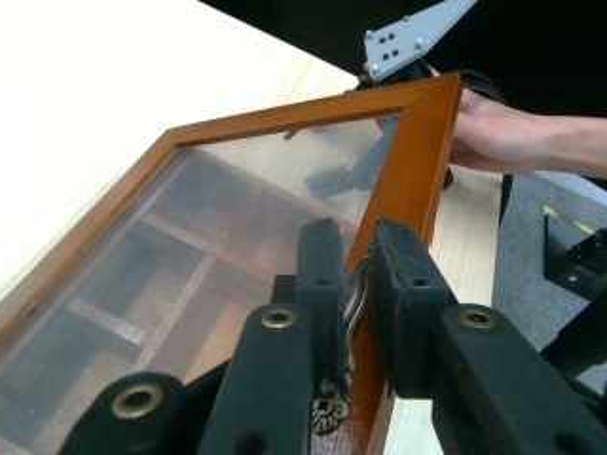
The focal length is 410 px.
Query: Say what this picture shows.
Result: It shows a robot-style gripper at the handle of a wooden box with a see-through lid, with a person's hand on the far side.
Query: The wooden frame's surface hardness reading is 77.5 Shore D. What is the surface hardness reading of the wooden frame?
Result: The wooden frame's surface hardness reading is 77.5 Shore D.
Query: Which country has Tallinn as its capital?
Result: Estonia
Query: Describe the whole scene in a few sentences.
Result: A dark two-fingered gripper reaches toward a brown wooden frame with a clear panel, and divided compartments can be seen through the panel. A person's hand is at the far side of the frame, next to a grey metal plate with holes in it. A pale tabletop is around the frame, with a grey floor and a dark background beyond.
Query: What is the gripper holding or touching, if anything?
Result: The gripper's fingers are closed around a metal handle on the wooden frame.
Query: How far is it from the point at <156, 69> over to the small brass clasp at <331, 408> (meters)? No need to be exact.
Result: approximately 0.41 metres
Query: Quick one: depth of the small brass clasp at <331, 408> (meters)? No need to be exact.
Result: approximately 0.08 metres
